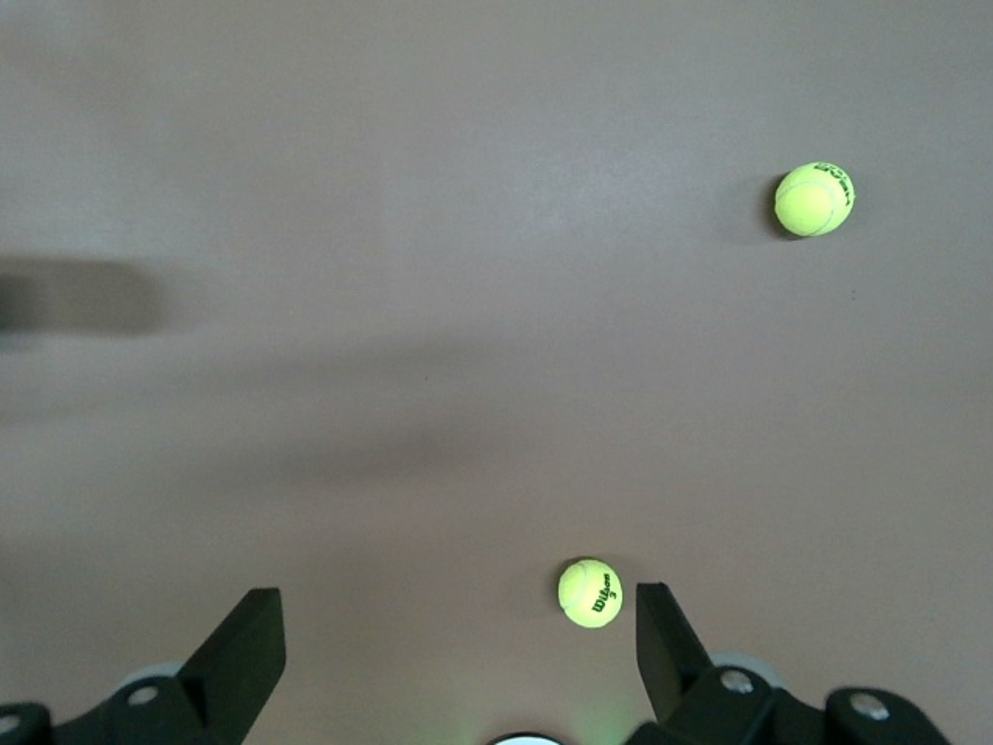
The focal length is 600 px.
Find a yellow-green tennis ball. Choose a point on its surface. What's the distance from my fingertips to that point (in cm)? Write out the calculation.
Where the fingertips would meet: pixel (460, 593), depth ≈ 16.4 cm
Yellow-green tennis ball: pixel (815, 194), depth ≈ 54.3 cm
Forward = object depth - fingertip depth = 54.3 - 16.4 = 37.9 cm
Right of the fingertips ≈ 29.8 cm
Down from the fingertips ≈ -22.4 cm
Distance = sqrt(forward^2 + right^2 + down^2) = sqrt(37.9^2 + 29.8^2 + (-22.4)^2) = 53.2 cm
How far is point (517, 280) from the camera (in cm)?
61.4
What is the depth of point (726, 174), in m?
0.59
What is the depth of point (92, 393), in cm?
63.4
